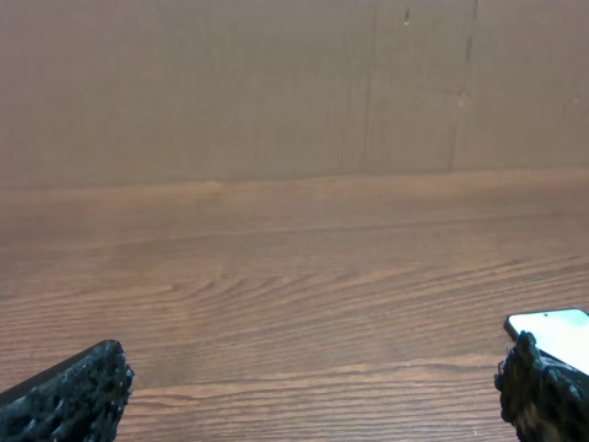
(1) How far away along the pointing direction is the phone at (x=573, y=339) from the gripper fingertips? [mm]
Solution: 177 mm
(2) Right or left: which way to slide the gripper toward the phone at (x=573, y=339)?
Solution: Right
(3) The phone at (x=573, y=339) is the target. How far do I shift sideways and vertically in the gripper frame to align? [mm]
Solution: Right: 205 mm, down: 156 mm
